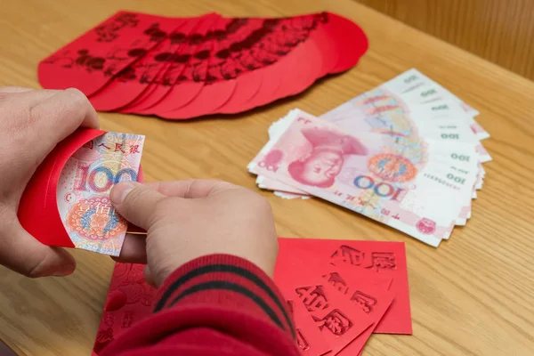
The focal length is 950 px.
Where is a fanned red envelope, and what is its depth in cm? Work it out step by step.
Position in the image: (200, 62)
Endpoints: (37, 73), (366, 49)
Size in pixels = sqrt((366 - 37)^2 + (73 - 49)^2) = 330 px
Physical size ≈ 26.3 cm
Depth = focal length * physical size / size in pixels = 950 * 26.3 / 330 = 75.7 cm
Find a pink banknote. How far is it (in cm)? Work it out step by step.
Position in the image: (368, 176)
Endpoints: (270, 142), (460, 206)
Size in pixels = sqrt((460 - 270)^2 + (206 - 142)^2) = 200 px
Physical size ≈ 14.3 cm
Depth = focal length * physical size / size in pixels = 950 * 14.3 / 200 = 67.9 cm
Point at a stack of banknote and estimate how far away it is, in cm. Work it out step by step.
Position in the image: (384, 157)
Endpoints: (259, 153), (490, 158)
Size in pixels = sqrt((490 - 259)^2 + (158 - 153)^2) = 231 px
Physical size ≈ 16.7 cm
Depth = focal length * physical size / size in pixels = 950 * 16.7 / 231 = 68.7 cm
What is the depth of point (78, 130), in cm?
58.4
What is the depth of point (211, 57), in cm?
75.7
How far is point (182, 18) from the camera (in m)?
0.809
